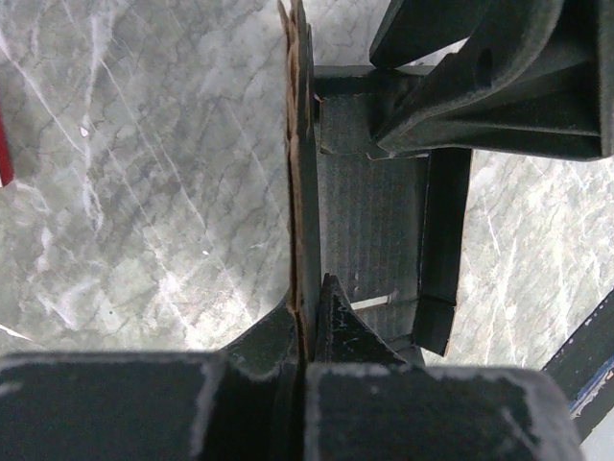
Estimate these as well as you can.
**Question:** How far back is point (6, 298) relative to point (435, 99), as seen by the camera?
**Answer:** 2 inches

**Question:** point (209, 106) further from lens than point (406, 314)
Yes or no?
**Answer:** no

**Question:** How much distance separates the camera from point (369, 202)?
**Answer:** 8 inches

